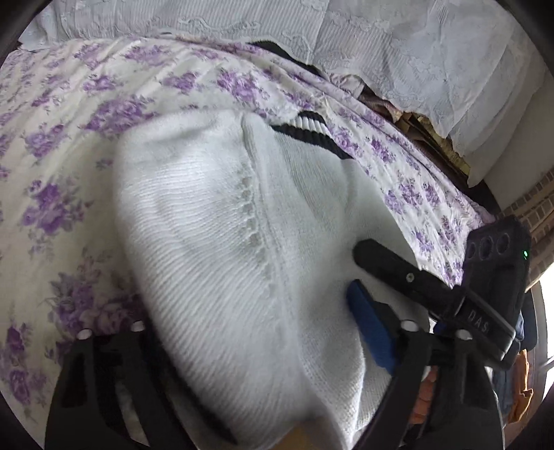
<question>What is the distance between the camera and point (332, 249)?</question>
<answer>Around 12.5 centimetres</answer>
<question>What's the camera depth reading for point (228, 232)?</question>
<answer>Around 10.1 centimetres</answer>
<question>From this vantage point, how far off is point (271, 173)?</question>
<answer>Around 13.0 centimetres</answer>
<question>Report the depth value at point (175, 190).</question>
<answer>Around 9.6 centimetres</answer>
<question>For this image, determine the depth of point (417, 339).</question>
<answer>Around 6.4 centimetres</answer>
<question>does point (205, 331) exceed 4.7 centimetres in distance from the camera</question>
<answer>Yes</answer>
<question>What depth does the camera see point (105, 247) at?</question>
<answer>Around 8.4 centimetres</answer>
